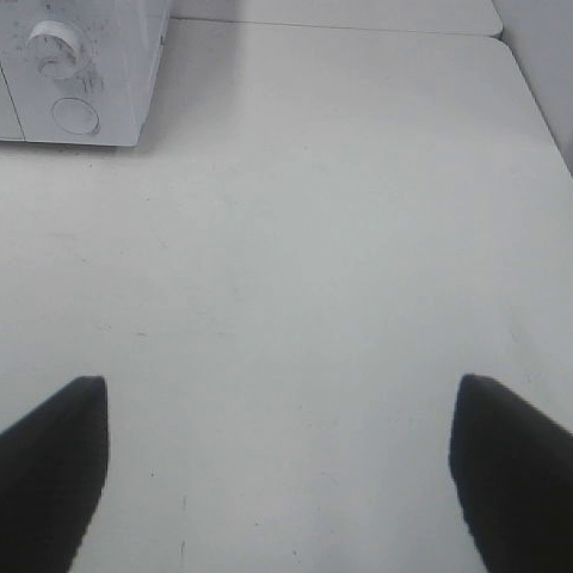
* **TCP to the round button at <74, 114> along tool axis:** 395mm
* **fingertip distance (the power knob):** 382mm
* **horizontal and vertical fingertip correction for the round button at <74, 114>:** 159mm left, 13mm up
